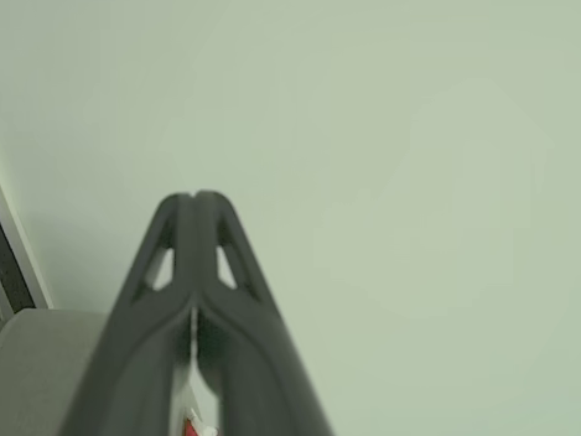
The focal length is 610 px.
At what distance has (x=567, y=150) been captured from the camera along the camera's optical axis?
0.677m

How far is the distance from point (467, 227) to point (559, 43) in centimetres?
22.5

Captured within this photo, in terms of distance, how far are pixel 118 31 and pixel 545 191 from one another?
1.605ft

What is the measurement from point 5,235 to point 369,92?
1.789 ft

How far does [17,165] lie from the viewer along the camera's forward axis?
764 millimetres

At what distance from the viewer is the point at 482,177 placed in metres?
0.704

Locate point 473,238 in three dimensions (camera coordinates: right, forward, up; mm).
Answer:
(206, 754, -22)

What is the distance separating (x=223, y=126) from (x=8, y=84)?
26.8 centimetres

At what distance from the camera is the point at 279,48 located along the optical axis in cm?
63.3

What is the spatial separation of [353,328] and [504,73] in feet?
1.298

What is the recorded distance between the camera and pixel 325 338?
0.889 metres

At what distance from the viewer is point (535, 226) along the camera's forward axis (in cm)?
73.5

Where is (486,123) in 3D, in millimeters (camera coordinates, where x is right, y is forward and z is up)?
(197, 666, 98)

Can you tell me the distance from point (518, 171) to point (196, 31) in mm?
371

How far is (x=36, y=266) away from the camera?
2.899 ft

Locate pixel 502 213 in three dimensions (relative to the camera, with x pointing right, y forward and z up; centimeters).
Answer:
(22.9, 72.9, 0.6)

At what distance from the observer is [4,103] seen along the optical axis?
703mm

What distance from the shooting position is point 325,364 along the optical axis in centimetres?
92.0
